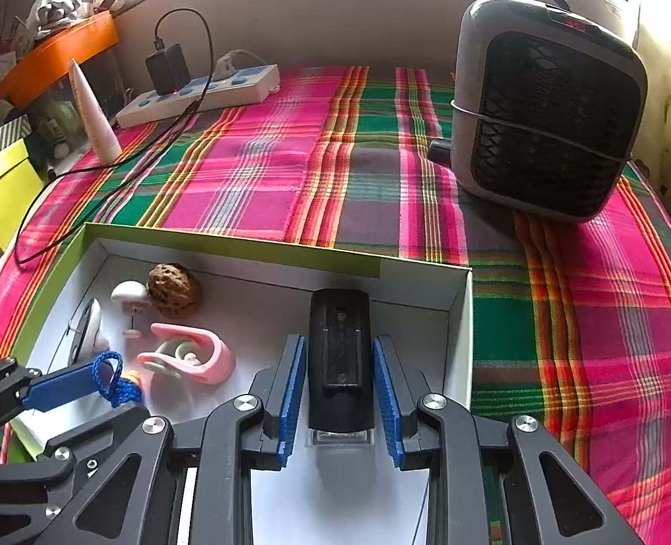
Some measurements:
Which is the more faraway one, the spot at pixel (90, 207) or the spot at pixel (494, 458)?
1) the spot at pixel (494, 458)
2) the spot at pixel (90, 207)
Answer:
2)
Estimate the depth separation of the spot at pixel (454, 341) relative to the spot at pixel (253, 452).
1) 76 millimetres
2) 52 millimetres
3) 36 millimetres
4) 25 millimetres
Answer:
2)
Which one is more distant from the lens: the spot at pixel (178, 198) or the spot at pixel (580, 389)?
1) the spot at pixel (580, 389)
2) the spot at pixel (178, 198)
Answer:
2)
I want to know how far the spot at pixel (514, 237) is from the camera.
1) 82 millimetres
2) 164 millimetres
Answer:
2)
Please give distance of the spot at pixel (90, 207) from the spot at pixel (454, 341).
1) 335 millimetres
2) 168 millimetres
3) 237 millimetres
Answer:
1)
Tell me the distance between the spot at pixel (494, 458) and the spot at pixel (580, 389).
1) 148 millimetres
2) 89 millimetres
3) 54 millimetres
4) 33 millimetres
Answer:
2)
